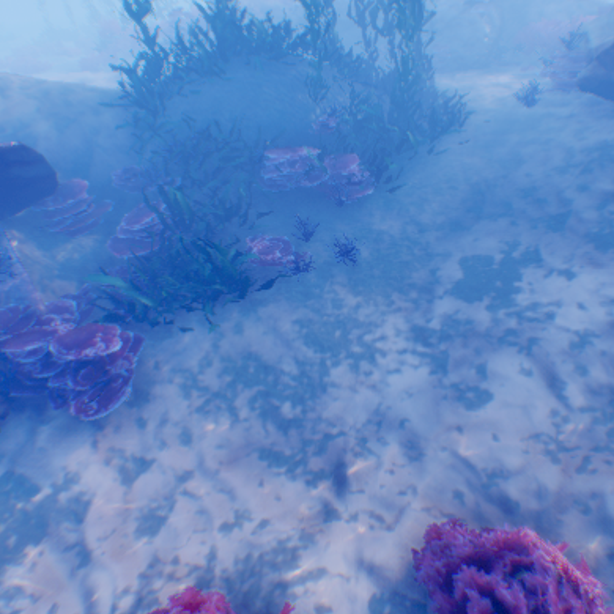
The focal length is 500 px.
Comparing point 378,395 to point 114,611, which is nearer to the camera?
point 114,611

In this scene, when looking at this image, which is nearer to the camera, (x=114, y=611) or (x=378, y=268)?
(x=114, y=611)

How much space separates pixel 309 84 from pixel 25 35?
156 ft

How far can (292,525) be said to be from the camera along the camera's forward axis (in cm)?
645

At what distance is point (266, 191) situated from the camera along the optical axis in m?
10.6

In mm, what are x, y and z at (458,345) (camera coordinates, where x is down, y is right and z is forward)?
(549, 2320, 7565)

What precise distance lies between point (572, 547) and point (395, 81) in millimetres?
10111

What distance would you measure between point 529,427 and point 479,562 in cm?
199

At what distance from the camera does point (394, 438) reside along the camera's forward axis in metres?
7.01

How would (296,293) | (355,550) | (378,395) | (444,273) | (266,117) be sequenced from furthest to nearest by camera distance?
(266,117), (296,293), (444,273), (378,395), (355,550)

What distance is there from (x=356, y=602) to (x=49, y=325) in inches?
232

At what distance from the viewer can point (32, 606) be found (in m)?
6.38

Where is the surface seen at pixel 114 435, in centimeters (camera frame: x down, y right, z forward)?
(182, -279, 795)

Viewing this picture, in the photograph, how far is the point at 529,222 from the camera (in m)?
8.51

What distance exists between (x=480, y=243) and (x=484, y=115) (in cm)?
564

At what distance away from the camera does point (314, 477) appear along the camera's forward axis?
23.0 ft

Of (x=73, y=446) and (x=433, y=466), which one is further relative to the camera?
(x=73, y=446)

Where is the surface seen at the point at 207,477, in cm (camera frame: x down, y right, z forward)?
(229, -133, 741)

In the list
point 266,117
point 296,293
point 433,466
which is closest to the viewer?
point 433,466

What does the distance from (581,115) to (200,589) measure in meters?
11.4

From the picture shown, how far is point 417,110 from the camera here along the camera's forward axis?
12.8 m

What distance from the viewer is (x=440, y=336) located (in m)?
7.77

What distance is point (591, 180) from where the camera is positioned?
8376mm
